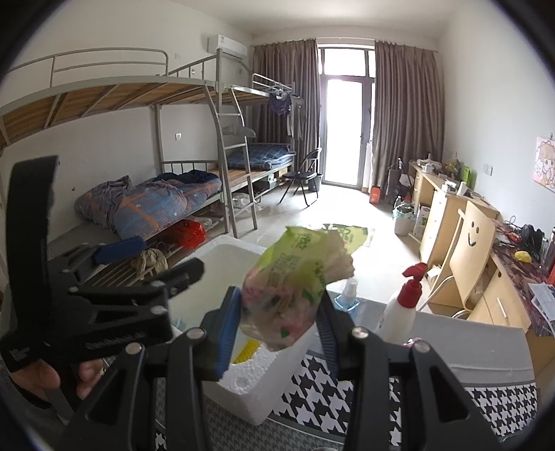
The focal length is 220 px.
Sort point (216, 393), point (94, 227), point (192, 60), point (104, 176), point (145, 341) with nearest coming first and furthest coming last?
point (145, 341)
point (216, 393)
point (94, 227)
point (104, 176)
point (192, 60)

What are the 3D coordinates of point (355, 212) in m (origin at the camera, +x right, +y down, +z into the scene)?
(1.042, -0.180, 2.773)

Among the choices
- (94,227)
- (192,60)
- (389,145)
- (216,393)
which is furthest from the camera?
(389,145)

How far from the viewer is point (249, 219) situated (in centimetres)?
253.2

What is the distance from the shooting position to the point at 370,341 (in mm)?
67

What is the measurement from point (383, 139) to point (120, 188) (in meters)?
3.592

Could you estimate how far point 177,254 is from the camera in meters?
1.818

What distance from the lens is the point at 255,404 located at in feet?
0.465

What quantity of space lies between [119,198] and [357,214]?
2.693 m

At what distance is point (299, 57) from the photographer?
9.621 feet

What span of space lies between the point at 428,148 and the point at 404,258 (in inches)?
85.74

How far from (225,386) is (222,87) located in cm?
208.5

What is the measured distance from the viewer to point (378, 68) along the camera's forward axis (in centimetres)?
250.8

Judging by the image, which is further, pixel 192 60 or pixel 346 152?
pixel 346 152

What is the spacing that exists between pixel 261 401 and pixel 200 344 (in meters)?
0.147

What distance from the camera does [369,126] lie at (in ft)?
10.341

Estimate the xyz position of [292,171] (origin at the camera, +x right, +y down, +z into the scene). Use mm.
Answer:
(257, -938, 3638)

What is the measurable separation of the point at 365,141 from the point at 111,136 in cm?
365.8

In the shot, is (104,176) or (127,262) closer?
(127,262)

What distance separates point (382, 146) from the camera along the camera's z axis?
3021 millimetres

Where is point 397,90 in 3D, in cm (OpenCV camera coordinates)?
(189.7, -217.9, 253.8)

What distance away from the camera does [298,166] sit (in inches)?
143.08
